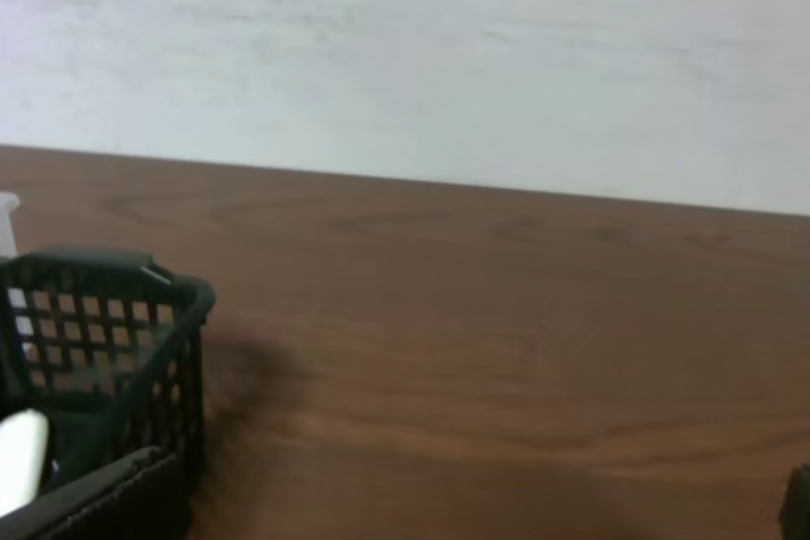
How much approach distance remains between the fingertips and the black basket at <55, 332>? Reply in plain English. -> Around 19.2 centimeters to go.
Sideways distance, fingertips to the black basket at <55, 332>? Reply in plain English. -> 20.5 centimeters left, more or less.
